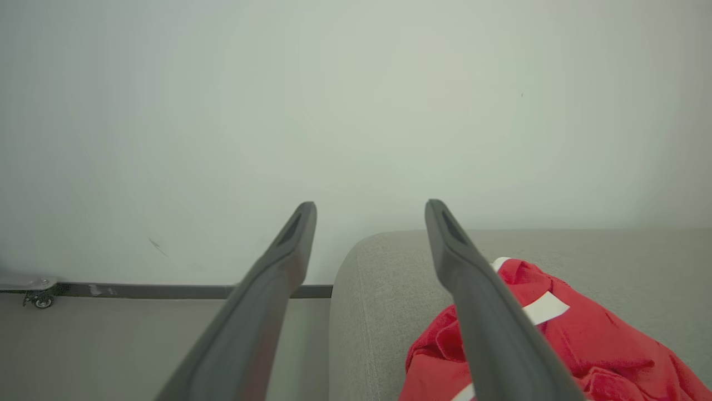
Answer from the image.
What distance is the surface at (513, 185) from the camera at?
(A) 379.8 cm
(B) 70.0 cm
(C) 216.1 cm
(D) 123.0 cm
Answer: (B) 70.0 cm
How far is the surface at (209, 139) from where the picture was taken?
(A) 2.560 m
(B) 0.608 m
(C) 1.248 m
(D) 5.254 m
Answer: (B) 0.608 m
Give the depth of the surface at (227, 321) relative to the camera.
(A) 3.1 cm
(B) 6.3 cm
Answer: (B) 6.3 cm
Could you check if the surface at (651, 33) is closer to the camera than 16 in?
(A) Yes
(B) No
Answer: (B) No
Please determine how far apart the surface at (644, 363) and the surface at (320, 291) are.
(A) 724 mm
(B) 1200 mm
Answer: (A) 724 mm
